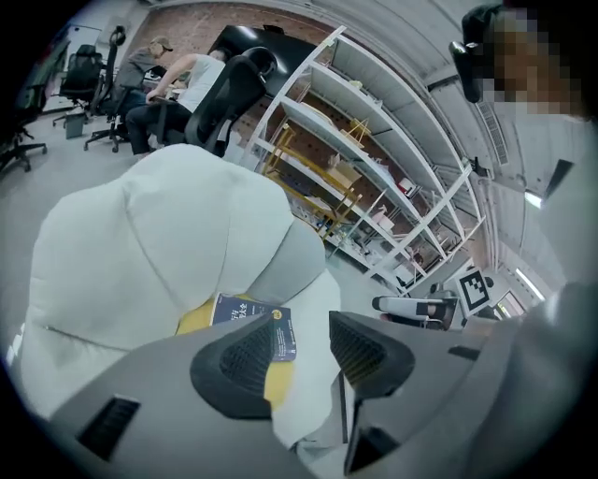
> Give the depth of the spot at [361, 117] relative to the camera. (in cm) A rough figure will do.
That's 113 cm.
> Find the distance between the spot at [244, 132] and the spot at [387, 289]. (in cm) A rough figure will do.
I get 300 cm.
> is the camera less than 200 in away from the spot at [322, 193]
Yes
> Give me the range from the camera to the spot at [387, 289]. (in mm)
Its depth is about 1911 mm.
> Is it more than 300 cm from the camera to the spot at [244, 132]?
No
